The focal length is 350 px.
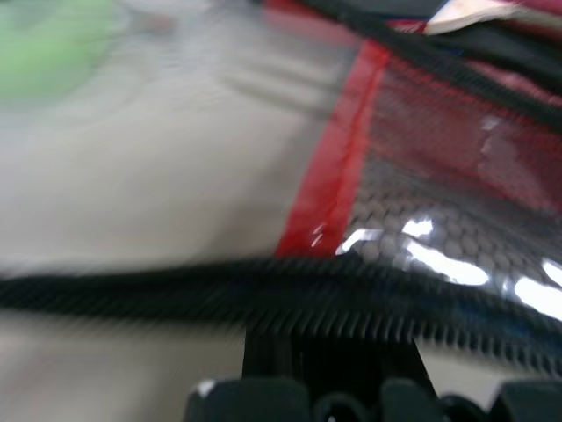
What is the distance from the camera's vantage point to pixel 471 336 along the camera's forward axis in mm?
87

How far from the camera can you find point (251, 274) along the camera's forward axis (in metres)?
0.092

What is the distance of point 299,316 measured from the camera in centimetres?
8.0

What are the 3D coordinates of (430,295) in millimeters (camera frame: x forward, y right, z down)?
(91, 39, 22)

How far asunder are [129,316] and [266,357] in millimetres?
55

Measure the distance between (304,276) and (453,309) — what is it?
39mm

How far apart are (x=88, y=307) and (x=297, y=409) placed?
0.084 m

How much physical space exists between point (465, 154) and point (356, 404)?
0.116m

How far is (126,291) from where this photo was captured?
0.342ft

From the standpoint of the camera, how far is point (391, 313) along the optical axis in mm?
83

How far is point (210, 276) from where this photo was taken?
95 millimetres

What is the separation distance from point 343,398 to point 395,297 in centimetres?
3.4

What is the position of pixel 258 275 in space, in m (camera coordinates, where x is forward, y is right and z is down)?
(0.091, -0.006, 0.016)

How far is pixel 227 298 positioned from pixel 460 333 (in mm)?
59

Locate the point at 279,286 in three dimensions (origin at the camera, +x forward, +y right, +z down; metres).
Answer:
(0.086, -0.001, 0.018)

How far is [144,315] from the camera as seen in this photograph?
0.102 metres

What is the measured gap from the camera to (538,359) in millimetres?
90

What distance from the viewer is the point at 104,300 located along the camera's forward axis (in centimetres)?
10.4
